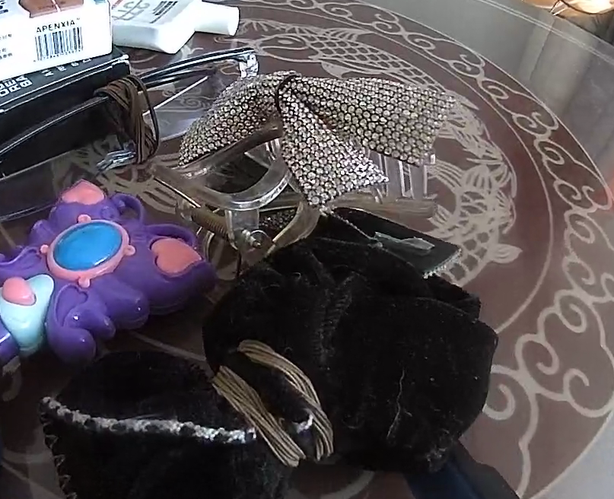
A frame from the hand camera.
(1) Distance between the spot at pixel (378, 369) and the white tube seen at (174, 21) please
In millimeters, please. Answer in a sentence.
Solution: The distance of the spot at pixel (378, 369) from the white tube seen at (174, 21) is about 189 mm.
(2) Now determine: the purple toy wand seen at (37, 318) or the white tube seen at (174, 21), which is farther from the camera? Answer in a sentence.
Solution: Of the purple toy wand seen at (37, 318) and the white tube seen at (174, 21), the one sitting further away is the white tube.
(3) What depth would a depth sensor at the camera report for the rhinestone bow clip seen at (311, 128), in millimeters? Answer in a sentence.
Solution: The depth of the rhinestone bow clip seen at (311, 128) is 116 mm.
(4) how far away is the spot at pixel (386, 373) from the camera in this shot
In millimeters, please. Answer in a sentence.
Solution: The camera sees the spot at pixel (386, 373) at a depth of 91 mm.
